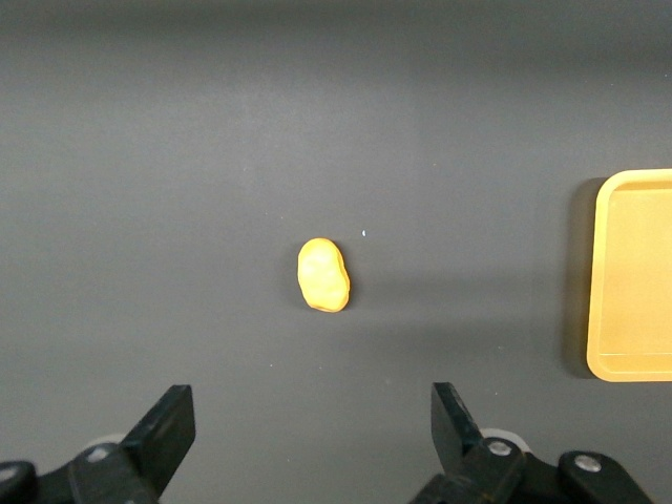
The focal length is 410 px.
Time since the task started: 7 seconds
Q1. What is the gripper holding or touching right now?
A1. Nothing

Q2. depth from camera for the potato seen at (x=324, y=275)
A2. The depth is 48.2 centimetres.

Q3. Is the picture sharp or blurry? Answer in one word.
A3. Sharp

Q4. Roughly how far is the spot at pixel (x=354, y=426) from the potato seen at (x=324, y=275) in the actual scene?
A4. Roughly 23.3 centimetres.

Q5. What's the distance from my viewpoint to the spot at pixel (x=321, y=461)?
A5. The spot at pixel (x=321, y=461) sits about 57.4 centimetres away.

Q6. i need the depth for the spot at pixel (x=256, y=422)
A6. That's 56.9 centimetres.

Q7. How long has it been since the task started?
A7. It has been 7 seconds since the task started.

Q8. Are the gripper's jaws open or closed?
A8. Wide open

